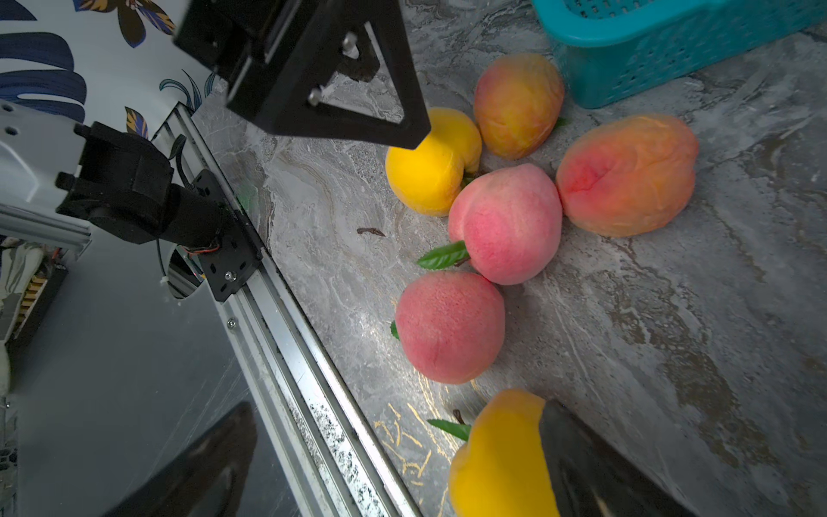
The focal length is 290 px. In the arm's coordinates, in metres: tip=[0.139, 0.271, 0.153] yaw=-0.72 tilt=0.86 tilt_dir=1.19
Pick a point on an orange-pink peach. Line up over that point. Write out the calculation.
Orange-pink peach: pixel (452, 306)
Spot straight below the gripper: (470, 385)
Error right in the picture ~ 0.002 m
Error up in the picture ~ 0.047 m
Picture right, in the arm's axes = (cos(yaw), sin(yaw)) = (cos(-0.72), sin(-0.72)) = (0.752, -0.659)
Picture up, in the arm's axes = (-sin(yaw), cos(yaw)) = (0.659, 0.752)
Move = error right * picture right + error up * picture up = 0.002 * (0.752, -0.659) + 0.047 * (0.659, 0.752) = (0.032, 0.034) m
Goal = tip + move = (0.139, 0.271) + (0.032, 0.034) = (0.171, 0.305) m
Distance to move = sqrt(0.032**2 + 0.034**2) = 0.047 m
Lined up before moving (within 0.02 m)? 0.047 >= 0.02, so no
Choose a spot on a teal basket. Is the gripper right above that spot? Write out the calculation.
Teal basket: pixel (656, 49)
Spot straight below the gripper: (470, 385)
Error right in the picture ~ 0.135 m
Error up in the picture ~ 0.186 m
Picture right, in the arm's axes = (cos(yaw), sin(yaw)) = (cos(-0.72), sin(-0.72)) = (0.752, -0.659)
Picture up, in the arm's axes = (-sin(yaw), cos(yaw)) = (0.659, 0.752)
Move = error right * picture right + error up * picture up = 0.135 * (0.752, -0.659) + 0.186 * (0.659, 0.752) = (0.224, 0.051) m
Goal = tip + move = (0.139, 0.271) + (0.224, 0.051) = (0.363, 0.322) m
Distance to move = sqrt(0.224**2 + 0.051**2) = 0.230 m
Lined up (within 0.02 m)? 0.230 >= 0.02, so no
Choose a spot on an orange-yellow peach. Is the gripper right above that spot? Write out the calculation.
Orange-yellow peach: pixel (627, 167)
Spot straight below the gripper: (470, 385)
Error right in the picture ~ 0.104 m
Error up in the picture ~ 0.113 m
Picture right, in the arm's axes = (cos(yaw), sin(yaw)) = (cos(-0.72), sin(-0.72)) = (0.752, -0.659)
Picture up, in the arm's axes = (-sin(yaw), cos(yaw)) = (0.659, 0.752)
Move = error right * picture right + error up * picture up = 0.104 * (0.752, -0.659) + 0.113 * (0.659, 0.752) = (0.153, 0.016) m
Goal = tip + move = (0.139, 0.271) + (0.153, 0.016) = (0.292, 0.287) m
Distance to move = sqrt(0.153**2 + 0.016**2) = 0.154 m
Lined up (within 0.02 m)? 0.154 >= 0.02, so no
